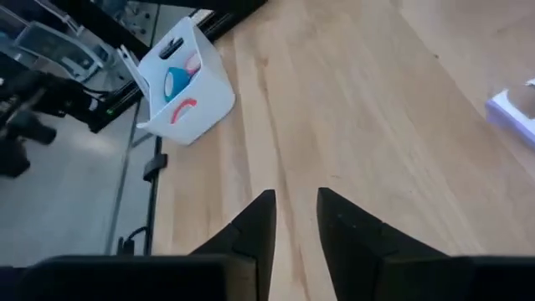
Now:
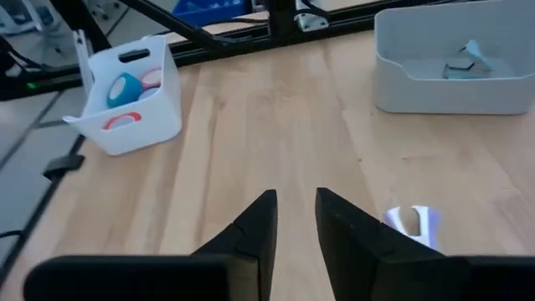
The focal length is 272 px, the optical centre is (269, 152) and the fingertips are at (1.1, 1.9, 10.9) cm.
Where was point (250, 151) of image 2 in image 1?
[308, 92]
